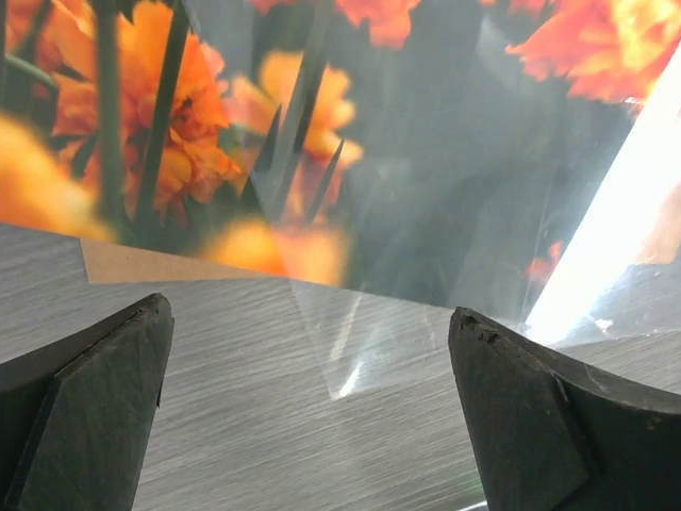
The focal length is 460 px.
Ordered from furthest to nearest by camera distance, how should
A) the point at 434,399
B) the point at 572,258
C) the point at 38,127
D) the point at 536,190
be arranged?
the point at 434,399 > the point at 572,258 > the point at 536,190 > the point at 38,127

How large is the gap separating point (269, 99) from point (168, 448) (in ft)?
0.625

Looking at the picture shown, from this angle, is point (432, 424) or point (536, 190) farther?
point (432, 424)

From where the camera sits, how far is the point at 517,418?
0.331ft

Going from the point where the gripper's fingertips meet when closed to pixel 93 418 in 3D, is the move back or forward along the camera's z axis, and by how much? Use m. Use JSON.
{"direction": "back", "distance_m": 0.055}

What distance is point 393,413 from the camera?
0.266 meters

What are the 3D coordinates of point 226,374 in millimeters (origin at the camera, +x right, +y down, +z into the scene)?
(-60, 62, 237)

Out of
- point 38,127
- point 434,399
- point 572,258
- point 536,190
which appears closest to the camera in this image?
point 38,127

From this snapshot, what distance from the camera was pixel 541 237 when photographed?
0.784ft

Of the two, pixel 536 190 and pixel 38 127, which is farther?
pixel 536 190

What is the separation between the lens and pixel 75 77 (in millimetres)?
169

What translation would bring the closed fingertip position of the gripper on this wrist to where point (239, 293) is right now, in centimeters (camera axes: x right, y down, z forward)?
(-4.0, 0.0, 7.4)

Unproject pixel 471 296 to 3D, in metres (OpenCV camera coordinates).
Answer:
(0.069, 0.022, 0.247)

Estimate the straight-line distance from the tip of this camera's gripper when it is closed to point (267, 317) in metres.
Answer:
0.087

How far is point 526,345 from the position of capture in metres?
0.108

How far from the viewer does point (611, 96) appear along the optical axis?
0.692 feet

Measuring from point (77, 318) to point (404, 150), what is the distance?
17.1 cm

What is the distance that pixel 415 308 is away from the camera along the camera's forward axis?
0.802 feet

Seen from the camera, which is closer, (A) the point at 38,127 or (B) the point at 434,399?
(A) the point at 38,127

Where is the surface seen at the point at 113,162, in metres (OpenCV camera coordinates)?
(-0.094, -0.038, 0.185)

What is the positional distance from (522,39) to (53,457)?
211 millimetres

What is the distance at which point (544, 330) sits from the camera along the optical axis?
26.6cm

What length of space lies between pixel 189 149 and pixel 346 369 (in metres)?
0.139

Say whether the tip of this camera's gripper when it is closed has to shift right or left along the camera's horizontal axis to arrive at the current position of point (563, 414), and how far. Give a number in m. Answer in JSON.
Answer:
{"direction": "right", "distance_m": 0.049}

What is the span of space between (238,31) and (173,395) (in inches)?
6.96

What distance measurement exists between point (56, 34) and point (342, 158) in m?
0.117

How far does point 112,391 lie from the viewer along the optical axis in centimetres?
10.3
